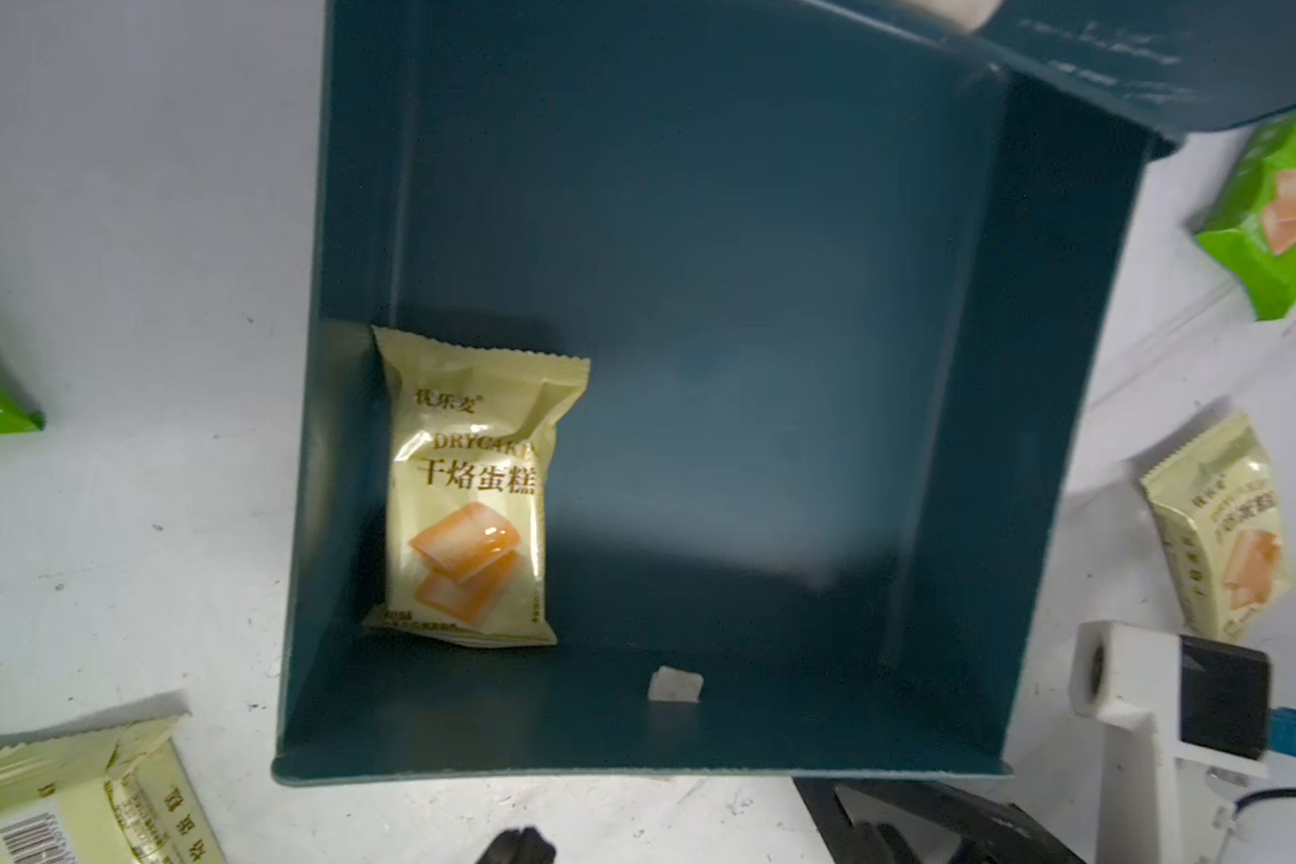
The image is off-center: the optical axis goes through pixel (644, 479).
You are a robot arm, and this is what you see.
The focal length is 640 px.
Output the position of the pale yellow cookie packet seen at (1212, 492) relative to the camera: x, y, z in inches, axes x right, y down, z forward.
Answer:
(8.3, 0.1, 9.9)
